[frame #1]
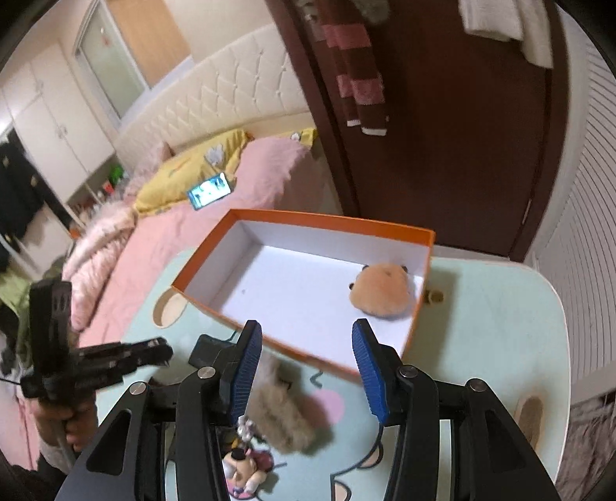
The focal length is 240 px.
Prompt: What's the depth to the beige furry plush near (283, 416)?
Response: Along the camera's viewing axis, the beige furry plush near (283, 416) is 5.6 inches out.

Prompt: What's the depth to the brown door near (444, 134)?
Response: The picture puts the brown door near (444, 134) at a depth of 22.4 inches.

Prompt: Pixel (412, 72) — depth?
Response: From where the picture was taken, pixel (412, 72) is about 18.4 inches away.

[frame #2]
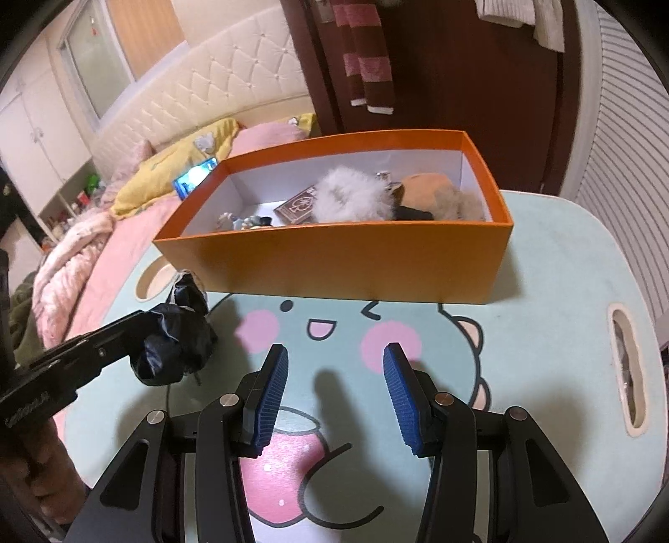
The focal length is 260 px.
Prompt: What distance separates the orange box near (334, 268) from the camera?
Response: The z-distance from the camera to the orange box near (334, 268) is 6.1 inches.

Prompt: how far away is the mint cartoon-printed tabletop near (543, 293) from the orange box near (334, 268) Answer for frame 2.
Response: The orange box near (334, 268) and the mint cartoon-printed tabletop near (543, 293) are 6.2 inches apart.

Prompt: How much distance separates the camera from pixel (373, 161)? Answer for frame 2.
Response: From the look of it, pixel (373, 161) is 8.9 inches from the camera.

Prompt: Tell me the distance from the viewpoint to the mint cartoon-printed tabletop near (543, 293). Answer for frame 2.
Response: Relative to the camera, the mint cartoon-printed tabletop near (543, 293) sits at a depth of 5.7 inches.

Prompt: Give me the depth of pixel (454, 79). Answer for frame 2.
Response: The distance between the lens and pixel (454, 79) is 18.5 inches.

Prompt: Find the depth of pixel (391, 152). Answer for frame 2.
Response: Pixel (391, 152) has a depth from the camera of 8.4 inches.

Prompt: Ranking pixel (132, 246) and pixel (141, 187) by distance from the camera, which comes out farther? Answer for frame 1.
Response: For pixel (132, 246) versus pixel (141, 187), the deeper object is pixel (141, 187).

